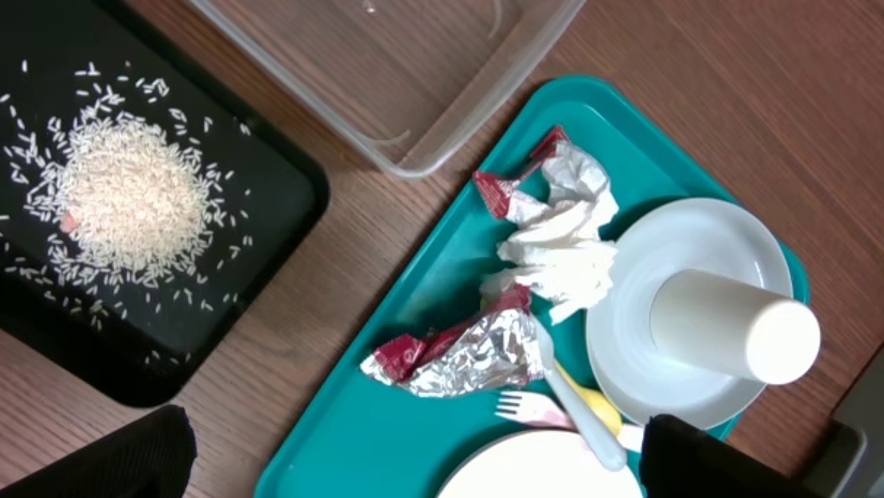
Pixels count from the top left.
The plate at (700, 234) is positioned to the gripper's right.
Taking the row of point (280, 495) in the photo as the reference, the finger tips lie above it.
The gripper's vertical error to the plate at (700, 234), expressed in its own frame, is 72 millimetres down.
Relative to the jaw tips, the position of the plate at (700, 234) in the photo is higher.
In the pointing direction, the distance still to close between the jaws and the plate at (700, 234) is 279 millimetres.
